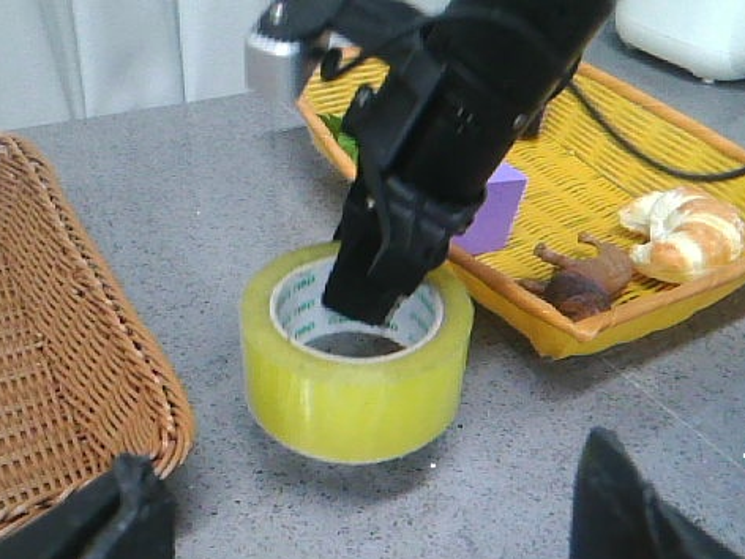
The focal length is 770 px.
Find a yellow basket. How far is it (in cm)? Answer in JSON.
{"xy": [581, 177], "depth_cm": 69.0}
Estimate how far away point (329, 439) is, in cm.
34.8
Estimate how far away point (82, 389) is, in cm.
40.7
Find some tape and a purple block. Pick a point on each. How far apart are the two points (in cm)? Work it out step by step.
Tape: at (343, 403), depth ≈ 33.4 cm
Purple block: at (490, 229), depth ≈ 56.0 cm
Gap in the image plane ≈ 14.2 cm
Depth gap = 56.0 - 33.4 = 22.6 cm
Straight-line distance = √(gap in the image plane² + depth gap²) = √(14.2² + 22.6²) = 26.7 cm
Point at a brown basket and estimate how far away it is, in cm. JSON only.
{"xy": [27, 371], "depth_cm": 42.9}
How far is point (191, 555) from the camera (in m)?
0.365
